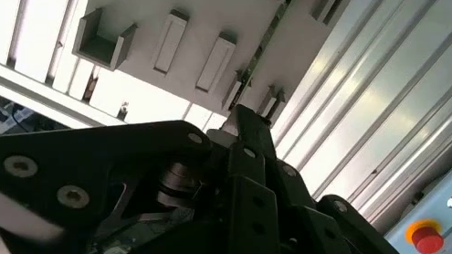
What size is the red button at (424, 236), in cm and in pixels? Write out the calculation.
True size ≈ 2.9 cm
Edges: (418, 229), (436, 251)
Size in pixels = √((436 - 418)² + (251 - 229)²) = 28 px
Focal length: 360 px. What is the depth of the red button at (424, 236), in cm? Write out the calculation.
Depth = focal length · true size / size in pixels = 360 · 2.9 / 28 = 37.3 cm
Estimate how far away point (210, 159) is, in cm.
11.5
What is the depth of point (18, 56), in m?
0.354
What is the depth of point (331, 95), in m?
0.362
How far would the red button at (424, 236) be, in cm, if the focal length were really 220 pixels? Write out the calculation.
Depth = focal length · true size / size in pixels = 220 · 2.9 / 28 = 22.8 cm
